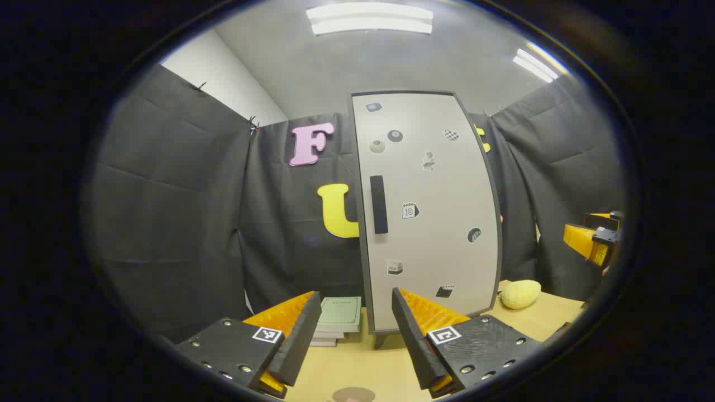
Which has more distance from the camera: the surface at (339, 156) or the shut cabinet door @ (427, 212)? The surface at (339, 156) is the more distant one.
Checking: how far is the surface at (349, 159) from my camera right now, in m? 1.006 m, roughly.
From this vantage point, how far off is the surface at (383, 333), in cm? That's 38.0 cm.
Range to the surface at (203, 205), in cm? It's about 67.4 cm away.
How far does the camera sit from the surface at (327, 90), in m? Close to 2.120 m.
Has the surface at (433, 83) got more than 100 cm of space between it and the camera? yes
